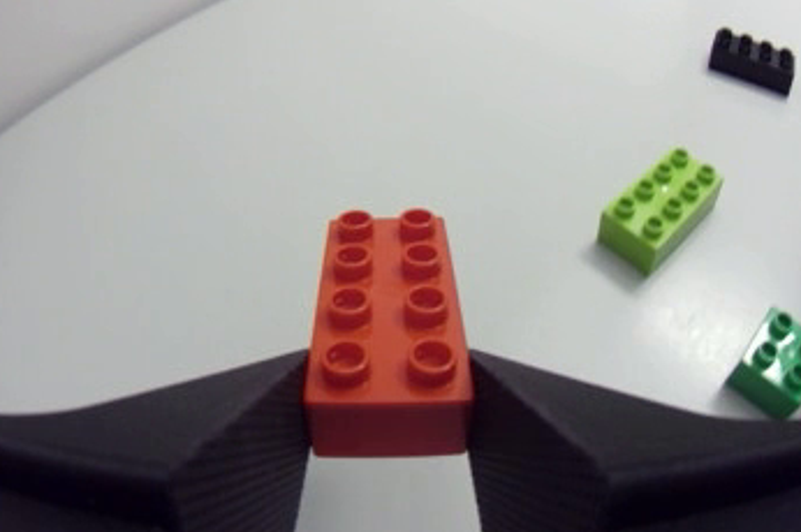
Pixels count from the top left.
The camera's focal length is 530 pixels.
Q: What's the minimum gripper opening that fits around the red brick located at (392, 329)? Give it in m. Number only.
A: 0.031
